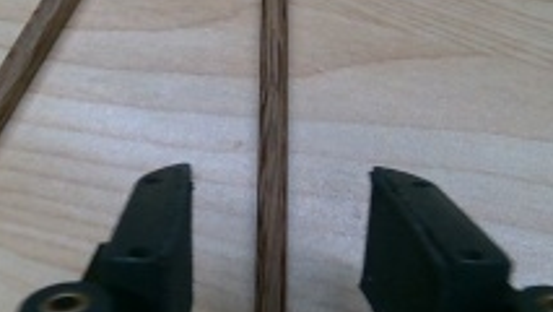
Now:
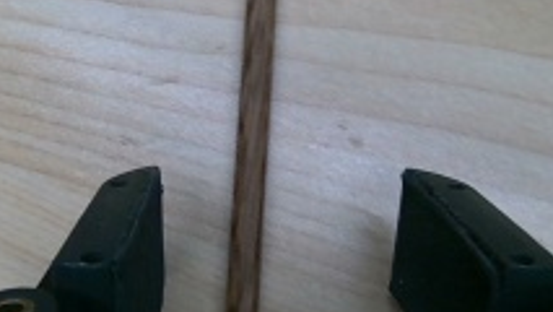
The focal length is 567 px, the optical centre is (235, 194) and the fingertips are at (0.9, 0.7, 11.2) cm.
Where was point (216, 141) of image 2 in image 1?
[238, 235]
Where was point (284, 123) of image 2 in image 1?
[301, 214]
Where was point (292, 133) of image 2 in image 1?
[309, 224]
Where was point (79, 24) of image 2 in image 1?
[106, 129]
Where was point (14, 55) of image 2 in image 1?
[47, 160]
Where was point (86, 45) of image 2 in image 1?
[114, 148]
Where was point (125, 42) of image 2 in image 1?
[150, 144]
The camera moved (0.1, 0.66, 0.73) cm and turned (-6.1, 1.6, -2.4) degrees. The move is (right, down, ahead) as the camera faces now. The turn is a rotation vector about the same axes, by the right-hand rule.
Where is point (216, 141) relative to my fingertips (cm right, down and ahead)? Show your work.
In image 1: (238, 235)
Lens distortion: small
With the camera's turn undone = (238, 235) rotated by (6.1, -1.6, 2.4) degrees = (222, 174)
Parallax in y = 174 - 141 = 33 px
Pixels from centre = 174 - 194 = -20 px
Depth = (focal length * move down - pixels from centre * move ahead) / parallax = (567 * 0.66 - (-20) * 0.73) / 33 = (374.22 - (-14.6)) / 33 = 388.82 / 33 = 11.8 cm
Right of the camera = (x - centre x) * depth / focal length = (216 - 235) * 11.8 / 567 = -0.4 cm
Down from the camera = (y - centre y) * depth / focal length = (141 - 194) * 11.8 / 567 = -1.1 cm
From the fingertips = (right, down, depth) - fingertips = (-0.4, -1.1, 11.8) - (0.9, 0.7, 11.2) = (-1.3, -1.8, 0.6) cm
Between the fingers? maybe
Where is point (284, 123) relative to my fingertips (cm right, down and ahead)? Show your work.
In image 1: (301, 214)
Lens distortion: small
With the camera's turn undone = (301, 214) rotated by (6.1, -1.6, 2.4) degrees = (285, 156)
Parallax in y = 156 - 123 = 33 px
Pixels from centre = 156 - 194 = -38 px
Depth = (focal length * move down - pixels from centre * move ahead) / parallax = (567 * 0.66 - (-38) * 0.73) / 33 = (374.22 - (-27.74)) / 33 = 401.96 / 33 = 12.2 cm
Right of the camera = (x - centre x) * depth / focal length = (284 - 235) * 12.2 / 567 = 1.1 cm
Down from the camera = (y - centre y) * depth / focal length = (123 - 194) * 12.2 / 567 = -1.5 cm
From the fingertips = (right, down, depth) - fingertips = (1.1, -1.5, 12.2) - (0.9, 0.7, 11.2) = (0.2, -2.2, 1.0) cm
Between the fingers? no
